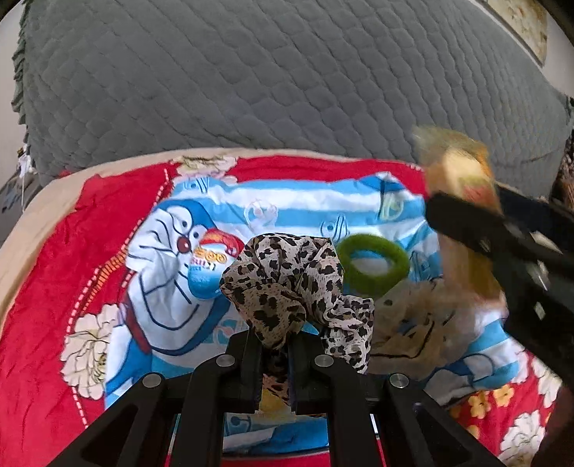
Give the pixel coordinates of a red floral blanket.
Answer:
[36,354]

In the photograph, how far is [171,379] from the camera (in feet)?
0.220

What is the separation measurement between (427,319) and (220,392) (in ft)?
0.533

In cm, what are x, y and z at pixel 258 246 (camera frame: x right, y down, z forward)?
(-1.4, 0.6, 11.7)

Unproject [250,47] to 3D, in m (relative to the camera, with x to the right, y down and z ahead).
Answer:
(-0.062, -0.344, 0.341)

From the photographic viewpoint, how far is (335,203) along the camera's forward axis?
0.868 feet

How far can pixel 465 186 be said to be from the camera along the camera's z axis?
90 millimetres

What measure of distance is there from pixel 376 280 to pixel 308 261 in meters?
0.137

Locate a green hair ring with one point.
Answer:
(373, 263)

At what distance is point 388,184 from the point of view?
0.847 feet

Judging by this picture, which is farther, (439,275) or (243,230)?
(243,230)

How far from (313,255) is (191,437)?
91mm

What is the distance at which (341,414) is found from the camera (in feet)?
0.171

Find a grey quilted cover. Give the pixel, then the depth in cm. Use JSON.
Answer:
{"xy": [262, 70], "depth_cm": 37.3}

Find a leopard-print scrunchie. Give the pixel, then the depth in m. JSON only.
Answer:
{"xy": [293, 284], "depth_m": 0.110}

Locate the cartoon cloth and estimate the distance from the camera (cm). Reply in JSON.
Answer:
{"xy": [172, 288], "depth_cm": 20.5}

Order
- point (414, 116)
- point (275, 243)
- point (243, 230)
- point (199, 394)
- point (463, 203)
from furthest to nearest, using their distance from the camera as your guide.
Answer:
point (414, 116) > point (243, 230) > point (275, 243) > point (463, 203) > point (199, 394)

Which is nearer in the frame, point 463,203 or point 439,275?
point 463,203

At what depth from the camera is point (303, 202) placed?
26.1cm

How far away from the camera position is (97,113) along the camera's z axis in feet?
1.106

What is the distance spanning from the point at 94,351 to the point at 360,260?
0.942 ft

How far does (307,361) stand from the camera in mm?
79
